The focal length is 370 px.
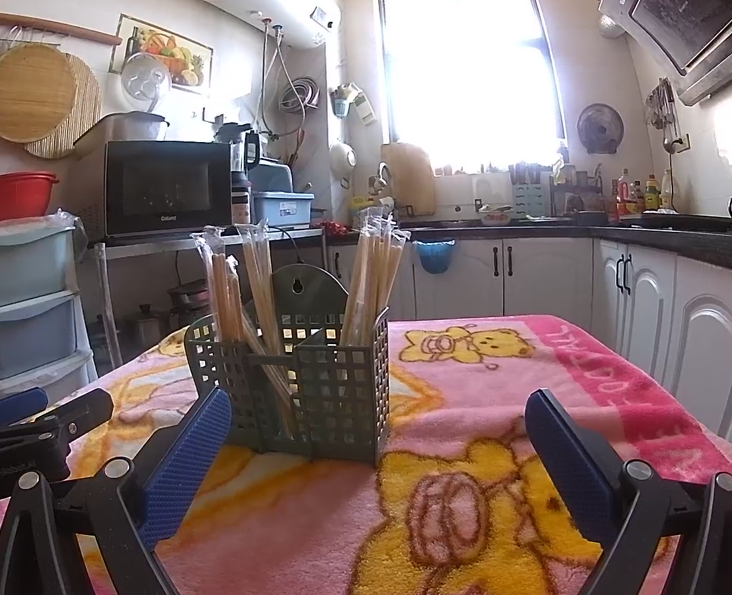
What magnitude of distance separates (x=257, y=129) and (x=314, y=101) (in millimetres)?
378

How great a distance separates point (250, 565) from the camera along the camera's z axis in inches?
6.83

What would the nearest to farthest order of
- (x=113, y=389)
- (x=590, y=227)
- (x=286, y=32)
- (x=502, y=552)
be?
(x=502, y=552) → (x=113, y=389) → (x=590, y=227) → (x=286, y=32)

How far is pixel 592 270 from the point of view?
1.353 meters

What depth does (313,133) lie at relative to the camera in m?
1.984

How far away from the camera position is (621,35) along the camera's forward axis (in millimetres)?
1412

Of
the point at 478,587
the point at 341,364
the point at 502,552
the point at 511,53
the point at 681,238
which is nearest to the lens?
the point at 478,587

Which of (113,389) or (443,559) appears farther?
(113,389)

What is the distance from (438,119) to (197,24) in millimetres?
1561

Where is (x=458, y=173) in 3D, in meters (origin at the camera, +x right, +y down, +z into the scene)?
(0.555, -0.744, 2.062)

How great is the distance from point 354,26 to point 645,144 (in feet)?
6.862

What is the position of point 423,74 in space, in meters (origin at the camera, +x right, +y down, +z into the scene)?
(0.372, -1.492, 2.098)

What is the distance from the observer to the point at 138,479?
0.209ft

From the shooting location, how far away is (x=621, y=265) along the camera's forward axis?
0.989m

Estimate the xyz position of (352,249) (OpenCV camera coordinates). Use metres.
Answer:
(-0.064, -0.233, 1.758)

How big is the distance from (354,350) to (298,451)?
11.5cm

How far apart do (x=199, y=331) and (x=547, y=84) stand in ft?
7.868

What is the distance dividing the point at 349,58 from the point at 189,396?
2466 millimetres

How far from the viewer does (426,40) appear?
2.043 meters

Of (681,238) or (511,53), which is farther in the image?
(511,53)

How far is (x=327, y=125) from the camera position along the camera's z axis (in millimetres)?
1962

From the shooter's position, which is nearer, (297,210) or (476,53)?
(297,210)

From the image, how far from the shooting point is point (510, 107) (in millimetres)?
1925
